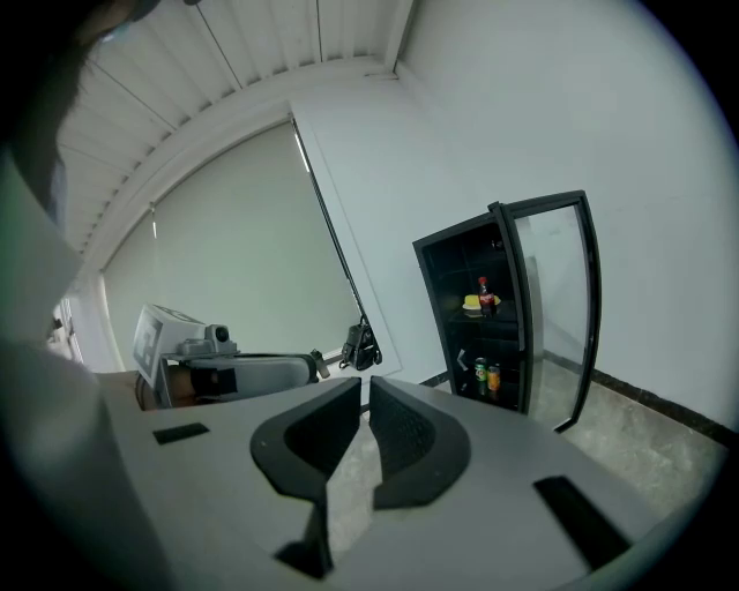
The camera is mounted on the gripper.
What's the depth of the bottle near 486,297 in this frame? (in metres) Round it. 0.61m
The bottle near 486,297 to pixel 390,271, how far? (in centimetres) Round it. 63cm
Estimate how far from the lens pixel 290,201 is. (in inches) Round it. 49in
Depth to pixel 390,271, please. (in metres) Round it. 1.12m
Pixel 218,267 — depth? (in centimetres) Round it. 122cm
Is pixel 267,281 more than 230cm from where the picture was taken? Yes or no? No
